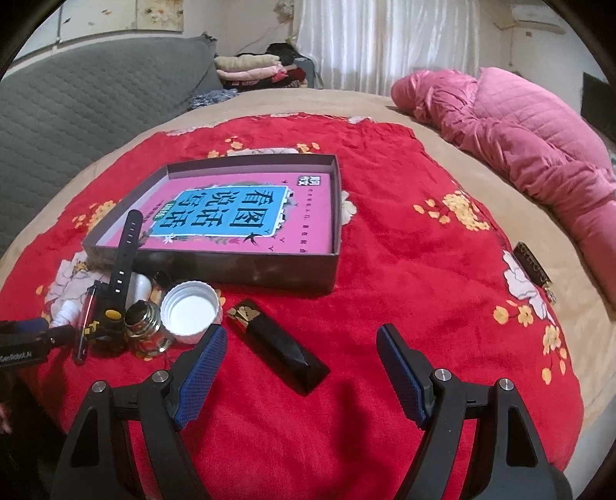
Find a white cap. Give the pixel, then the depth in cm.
(x=191, y=312), 17.4 cm
